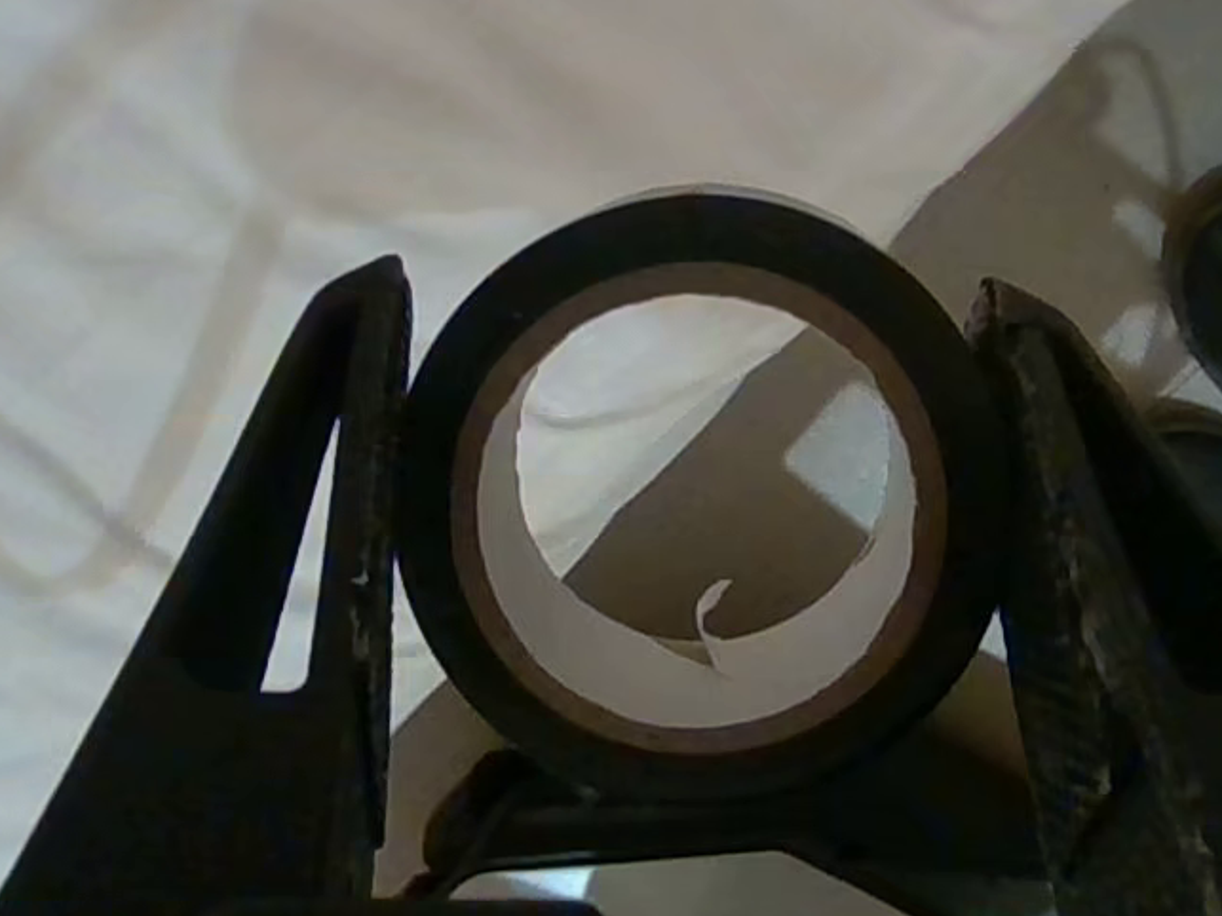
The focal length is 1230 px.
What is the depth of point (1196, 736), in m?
0.062
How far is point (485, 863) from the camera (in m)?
0.599
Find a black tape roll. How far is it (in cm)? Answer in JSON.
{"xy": [687, 242], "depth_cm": 8.9}
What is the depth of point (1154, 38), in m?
0.598
